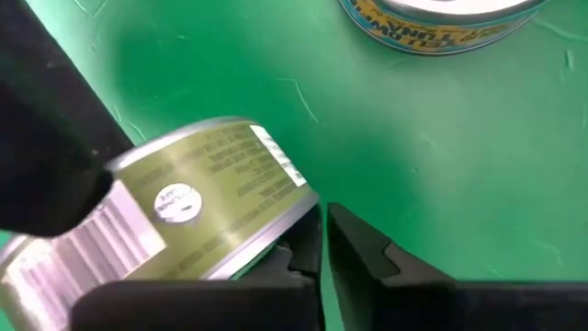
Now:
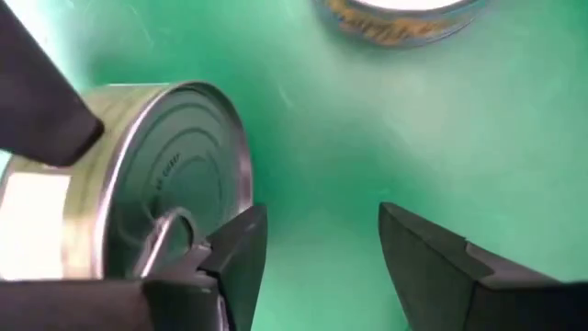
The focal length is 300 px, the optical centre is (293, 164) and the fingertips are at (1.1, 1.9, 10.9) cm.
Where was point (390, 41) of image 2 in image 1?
[425, 49]
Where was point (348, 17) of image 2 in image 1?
[381, 22]
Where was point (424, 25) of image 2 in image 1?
[469, 33]
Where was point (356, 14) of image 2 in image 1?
[391, 20]
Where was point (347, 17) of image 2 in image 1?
[380, 23]
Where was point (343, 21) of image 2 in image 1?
[374, 26]
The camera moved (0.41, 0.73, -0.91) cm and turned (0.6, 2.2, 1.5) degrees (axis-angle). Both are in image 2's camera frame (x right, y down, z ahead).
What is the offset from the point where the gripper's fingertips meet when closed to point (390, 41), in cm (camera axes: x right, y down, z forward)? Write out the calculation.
Match in image 1: (425, 49)
Lens distortion: small
Corrected for the turn = (425, 49) rotated by (-0.6, -2.2, -1.5) degrees = (408, 51)
Parallax in x = 408 - 390 = 18 px
Pixels from centre = 408 - 293 = 115 px
Depth = (focal length * move right - pixels from centre * move ahead) / parallax = (300 * 0.41 - 115 * (-0.91)) / 18 = (123 - (-104.65)) / 18 = 227.65 / 18 = 12.6 cm
Right of the camera = (x - centre x) * depth / focal length = (390 - 293) * 12.6 / 300 = 4.1 cm
Down from the camera = (y - centre y) * depth / focal length = (41 - 164) * 12.6 / 300 = -5.2 cm
From the fingertips = (right, down, depth) - fingertips = (4.1, -5.2, 12.6) - (1.1, 1.9, 10.9) = (3.0, -7.1, 1.7) cm
If I closed now, would that point be between the fingertips? no
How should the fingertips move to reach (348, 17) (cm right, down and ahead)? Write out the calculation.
Match in image 1: (381, 22)
Lens distortion: small
Corrected for the turn = (381, 22) rotated by (-0.6, -2.2, -1.5) degrees = (365, 25)
Parallax in x = 365 - 348 = 17 px
Pixels from centre = 365 - 293 = 72 px
Depth = (focal length * move right - pixels from centre * move ahead) / parallax = (300 * 0.41 - 72 * (-0.91)) / 17 = (123 - (-65.52)) / 17 = 188.52 / 17 = 11.1 cm
Right of the camera = (x - centre x) * depth / focal length = (348 - 293) * 11.1 / 300 = 2.0 cm
Down from the camera = (y - centre y) * depth / focal length = (17 - 164) * 11.1 / 300 = -5.4 cm
From the fingertips = (right, down, depth) - fingertips = (2.0, -5.4, 11.1) - (1.1, 1.9, 10.9) = (0.9, -7.3, 0.2) cm
If I closed now, would that point be between the fingertips? no
